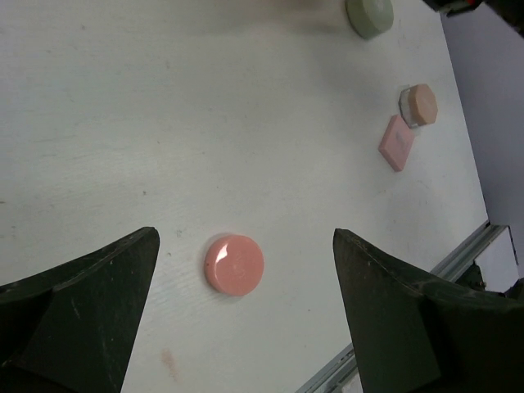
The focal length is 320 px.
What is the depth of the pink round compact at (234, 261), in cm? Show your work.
Real span ≈ 5.4 cm
Opposite edges: (234, 235), (234, 295)
Span in the image = 295 - 235 = 60 px
Distance from the camera = focal length * real span / span in the image = 320 * 5.4 / 60 = 28.8 cm
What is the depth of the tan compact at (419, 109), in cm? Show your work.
Real span ≈ 6.2 cm
Opposite edges: (413, 85), (423, 124)
Span in the image = sqrt((423 - 413)^2 + (124 - 85)^2) = 40 px
Distance from the camera = focal length * real span / span in the image = 320 * 6.2 / 40 = 49.6 cm
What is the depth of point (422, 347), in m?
0.070
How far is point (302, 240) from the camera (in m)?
0.362
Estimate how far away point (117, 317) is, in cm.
10.9
